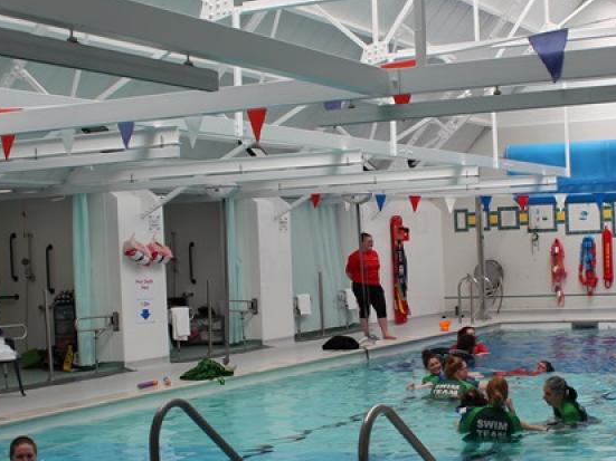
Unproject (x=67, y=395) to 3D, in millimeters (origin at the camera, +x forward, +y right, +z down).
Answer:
(12663, -2611, 1806)

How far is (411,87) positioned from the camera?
6949 mm

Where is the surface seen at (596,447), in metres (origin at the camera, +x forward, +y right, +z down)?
(9.41, 2.40, 1.81)

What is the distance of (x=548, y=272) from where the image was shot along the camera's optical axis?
24066 mm

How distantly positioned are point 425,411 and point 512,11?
9.71 metres

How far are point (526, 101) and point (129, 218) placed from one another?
915cm

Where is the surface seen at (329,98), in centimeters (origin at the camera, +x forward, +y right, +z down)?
(743, 14, -85)

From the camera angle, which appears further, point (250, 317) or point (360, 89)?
point (250, 317)

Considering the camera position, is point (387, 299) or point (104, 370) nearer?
point (104, 370)

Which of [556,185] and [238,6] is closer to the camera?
[238,6]

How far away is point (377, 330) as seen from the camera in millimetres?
20076

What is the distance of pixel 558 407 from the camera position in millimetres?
10000

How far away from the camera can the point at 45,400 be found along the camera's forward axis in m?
12.4

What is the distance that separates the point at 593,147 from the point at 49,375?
31.6ft

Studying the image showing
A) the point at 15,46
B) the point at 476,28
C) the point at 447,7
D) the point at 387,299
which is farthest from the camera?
the point at 387,299

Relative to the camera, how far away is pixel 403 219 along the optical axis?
23.7 metres

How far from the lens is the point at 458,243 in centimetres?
2504

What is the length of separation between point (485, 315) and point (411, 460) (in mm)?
13118

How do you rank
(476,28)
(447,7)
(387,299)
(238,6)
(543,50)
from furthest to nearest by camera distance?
(387,299) > (447,7) > (476,28) > (238,6) > (543,50)

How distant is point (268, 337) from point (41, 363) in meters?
3.60

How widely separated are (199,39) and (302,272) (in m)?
15.2

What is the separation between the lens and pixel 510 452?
9.29m

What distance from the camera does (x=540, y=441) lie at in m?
9.68
